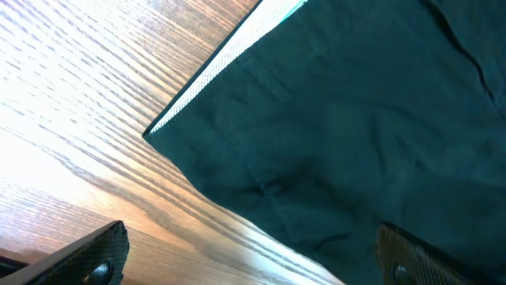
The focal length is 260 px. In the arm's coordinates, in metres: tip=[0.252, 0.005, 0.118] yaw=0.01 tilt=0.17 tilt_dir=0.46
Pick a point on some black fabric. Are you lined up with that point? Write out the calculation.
Black fabric: at (337, 137)
Spot straight below the gripper: (228, 124)
Offset right in the picture ≈ 0.101 m
Offset up in the picture ≈ -0.016 m
Picture right, in the arm's axes = (cos(yaw), sin(yaw)) = (cos(0.01), sin(0.01)) = (1.000, 0.010)
Picture up, in the arm's axes = (-sin(yaw), cos(yaw)) = (-0.010, 1.000)
Move = offset right · picture right + offset up · picture up = 0.101 · (1.000, 0.010) + (-0.016) · (-0.010, 1.000) = (0.101, -0.015) m
New position = tip + move = (0.252, 0.005) + (0.101, -0.015) = (0.353, -0.010) m
Length of the move = √(0.101² + (-0.015)²) = 0.102 m
Lined up (within 0.02 m)? 0.102 ≥ 0.02, so no
